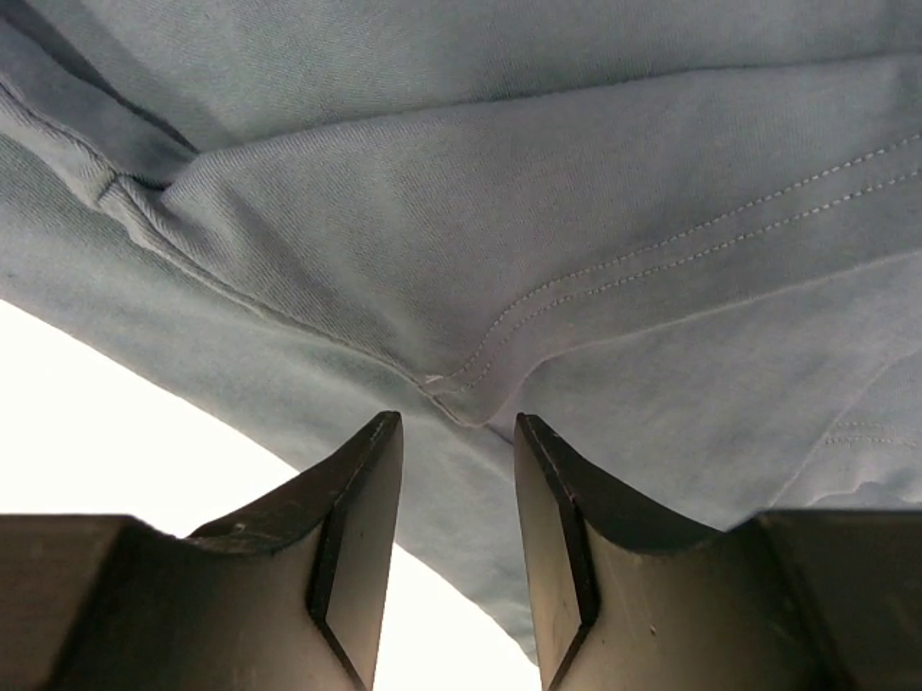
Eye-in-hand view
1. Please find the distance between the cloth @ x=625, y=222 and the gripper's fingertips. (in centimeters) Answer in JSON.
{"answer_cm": 6.5}
